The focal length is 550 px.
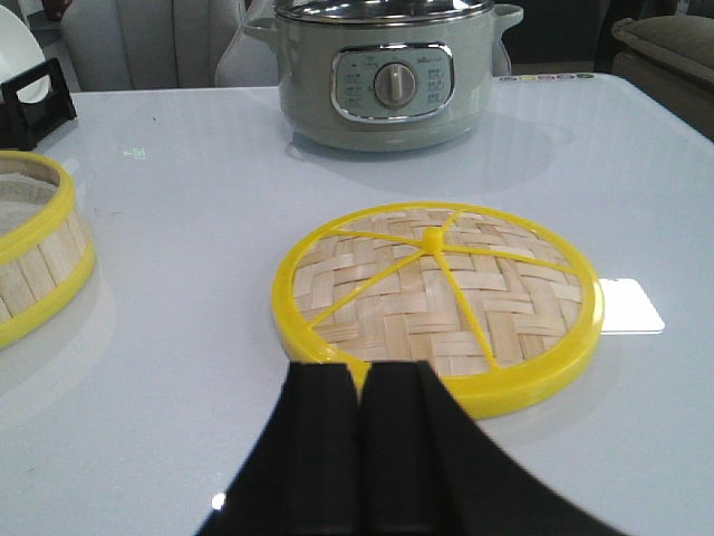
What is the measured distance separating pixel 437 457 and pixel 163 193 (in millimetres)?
528

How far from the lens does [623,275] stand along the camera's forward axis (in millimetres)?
412

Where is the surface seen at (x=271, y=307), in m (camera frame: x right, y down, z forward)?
(-0.059, 0.038, 0.396)

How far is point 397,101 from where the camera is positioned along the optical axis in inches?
21.36

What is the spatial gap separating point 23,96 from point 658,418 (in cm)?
74.6

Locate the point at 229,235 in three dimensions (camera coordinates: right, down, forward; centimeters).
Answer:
(-10.9, -1.8, 48.5)

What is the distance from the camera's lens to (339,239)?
421 mm

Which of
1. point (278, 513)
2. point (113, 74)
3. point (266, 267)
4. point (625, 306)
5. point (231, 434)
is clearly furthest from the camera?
point (113, 74)

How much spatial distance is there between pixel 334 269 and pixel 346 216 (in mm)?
93

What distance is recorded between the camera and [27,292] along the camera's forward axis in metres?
0.375

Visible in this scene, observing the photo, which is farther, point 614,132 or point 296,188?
point 614,132

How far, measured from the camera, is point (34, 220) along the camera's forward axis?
1.230 ft

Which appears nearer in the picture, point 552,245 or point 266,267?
point 552,245

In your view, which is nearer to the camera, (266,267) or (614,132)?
(266,267)

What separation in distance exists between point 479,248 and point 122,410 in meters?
0.246

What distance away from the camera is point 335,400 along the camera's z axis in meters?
0.098

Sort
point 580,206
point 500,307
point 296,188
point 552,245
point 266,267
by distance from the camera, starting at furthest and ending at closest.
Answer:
point 296,188, point 580,206, point 266,267, point 552,245, point 500,307

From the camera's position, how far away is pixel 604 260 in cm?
42.9

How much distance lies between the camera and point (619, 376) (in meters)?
0.329

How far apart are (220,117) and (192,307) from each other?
42.1 cm

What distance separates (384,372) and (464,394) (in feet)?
0.660

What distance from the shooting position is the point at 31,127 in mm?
687

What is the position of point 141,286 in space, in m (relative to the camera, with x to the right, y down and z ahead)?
(-0.163, 0.024, 0.424)
